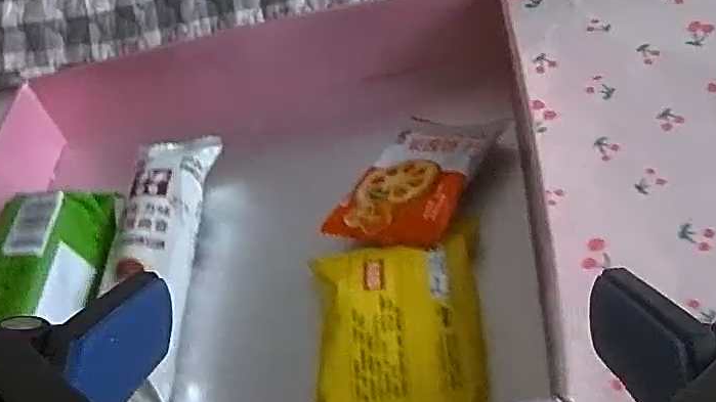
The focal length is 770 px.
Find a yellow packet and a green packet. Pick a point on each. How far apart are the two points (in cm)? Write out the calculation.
Yellow packet: at (401, 348), depth ≈ 23.4 cm
Green packet: at (42, 260), depth ≈ 27.6 cm
Offset in the image plane ≈ 14.1 cm
Depth offset = 27.6 - 23.4 = 4.2 cm
Distance = √(offset in the image plane² + depth offset²) = √(14.1² + 4.2²) = 14.7 cm
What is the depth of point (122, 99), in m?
0.375
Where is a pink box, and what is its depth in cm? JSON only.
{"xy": [304, 98], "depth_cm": 36.7}
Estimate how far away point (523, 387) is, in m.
0.228
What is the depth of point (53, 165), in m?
0.381
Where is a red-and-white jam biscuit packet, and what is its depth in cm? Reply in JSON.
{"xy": [407, 201], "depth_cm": 27.9}
